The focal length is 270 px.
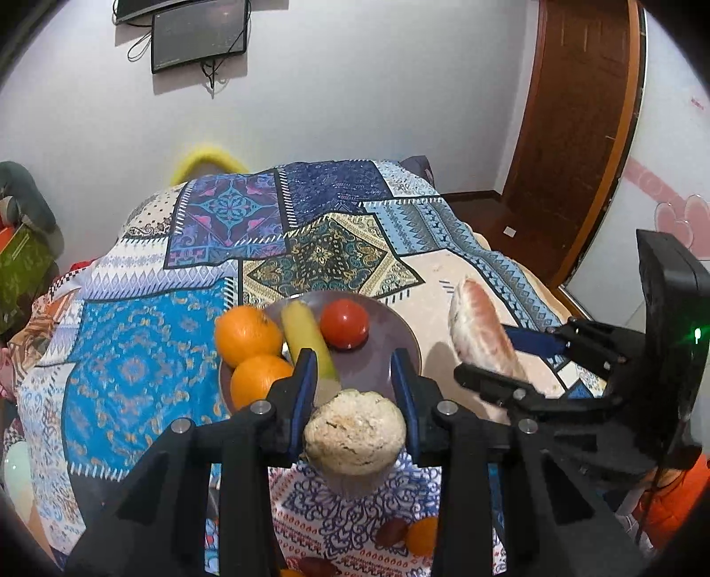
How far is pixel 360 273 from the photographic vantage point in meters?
0.380

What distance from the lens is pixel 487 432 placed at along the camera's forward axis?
0.212ft

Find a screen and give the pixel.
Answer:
(197, 33)

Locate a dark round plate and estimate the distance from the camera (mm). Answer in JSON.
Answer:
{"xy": [381, 354], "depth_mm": 267}

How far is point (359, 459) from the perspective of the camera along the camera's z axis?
0.244 feet

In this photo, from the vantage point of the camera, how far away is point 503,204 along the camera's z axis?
1966 millimetres

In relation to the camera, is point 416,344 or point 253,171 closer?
point 416,344

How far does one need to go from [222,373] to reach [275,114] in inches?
46.12

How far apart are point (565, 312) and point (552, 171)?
5.640 ft

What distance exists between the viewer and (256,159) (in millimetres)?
1107

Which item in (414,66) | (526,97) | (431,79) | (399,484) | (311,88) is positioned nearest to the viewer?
(399,484)

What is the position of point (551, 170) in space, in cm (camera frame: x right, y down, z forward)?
(139.3, -82.5, 144.3)

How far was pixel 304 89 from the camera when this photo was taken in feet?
3.191

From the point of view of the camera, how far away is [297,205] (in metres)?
0.479

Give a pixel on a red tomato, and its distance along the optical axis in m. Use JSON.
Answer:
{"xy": [344, 322], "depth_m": 0.255}

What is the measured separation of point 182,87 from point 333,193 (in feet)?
3.161

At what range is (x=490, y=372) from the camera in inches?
5.55

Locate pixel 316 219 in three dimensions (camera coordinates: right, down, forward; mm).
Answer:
(-65, -111, 435)

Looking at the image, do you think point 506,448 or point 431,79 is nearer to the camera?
point 506,448

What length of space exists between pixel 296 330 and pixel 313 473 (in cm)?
13.3

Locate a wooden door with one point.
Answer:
(572, 133)
